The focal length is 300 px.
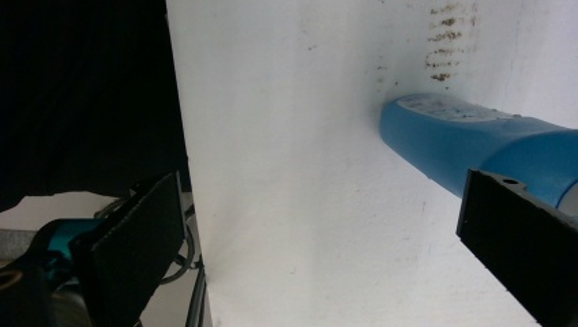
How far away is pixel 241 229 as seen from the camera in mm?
315

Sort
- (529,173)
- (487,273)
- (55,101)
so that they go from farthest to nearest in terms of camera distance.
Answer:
(487,273) > (55,101) > (529,173)

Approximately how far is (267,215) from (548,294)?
25.8 cm

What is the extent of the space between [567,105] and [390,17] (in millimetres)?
187

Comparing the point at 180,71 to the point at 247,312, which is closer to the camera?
the point at 180,71

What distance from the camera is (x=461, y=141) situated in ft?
0.497

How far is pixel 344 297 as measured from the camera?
341 mm

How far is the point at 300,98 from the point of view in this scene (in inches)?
10.74

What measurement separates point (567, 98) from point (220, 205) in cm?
34.5

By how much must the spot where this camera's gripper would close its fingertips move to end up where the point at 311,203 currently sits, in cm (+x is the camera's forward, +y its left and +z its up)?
(19.3, -1.5, -3.5)

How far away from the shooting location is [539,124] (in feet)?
0.464

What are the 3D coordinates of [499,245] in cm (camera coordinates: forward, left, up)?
(8.0, -5.7, -2.2)

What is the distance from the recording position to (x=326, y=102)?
274 millimetres

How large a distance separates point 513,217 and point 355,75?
0.212 meters

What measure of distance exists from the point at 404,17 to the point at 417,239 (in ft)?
0.723

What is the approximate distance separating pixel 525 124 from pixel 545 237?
101 mm

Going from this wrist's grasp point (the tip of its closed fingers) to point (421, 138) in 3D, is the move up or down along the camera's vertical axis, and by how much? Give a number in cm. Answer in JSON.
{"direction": "up", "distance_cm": 2.2}

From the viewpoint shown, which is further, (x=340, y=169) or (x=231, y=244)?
(x=231, y=244)

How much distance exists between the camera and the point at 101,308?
0.060 m

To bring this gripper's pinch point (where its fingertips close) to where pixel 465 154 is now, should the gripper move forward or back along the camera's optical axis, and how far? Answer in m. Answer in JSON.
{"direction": "forward", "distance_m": 0.028}

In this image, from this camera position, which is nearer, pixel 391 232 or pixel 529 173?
pixel 529 173

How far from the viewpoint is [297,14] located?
25.1 centimetres

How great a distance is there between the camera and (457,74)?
26.5 centimetres

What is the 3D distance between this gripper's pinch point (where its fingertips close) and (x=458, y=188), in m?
0.087

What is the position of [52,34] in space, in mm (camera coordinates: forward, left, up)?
(258, 207, 113)

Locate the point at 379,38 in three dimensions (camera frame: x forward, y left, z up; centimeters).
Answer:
(25.6, -7.9, 10.8)

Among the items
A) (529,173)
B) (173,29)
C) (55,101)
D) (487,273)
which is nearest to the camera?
(529,173)
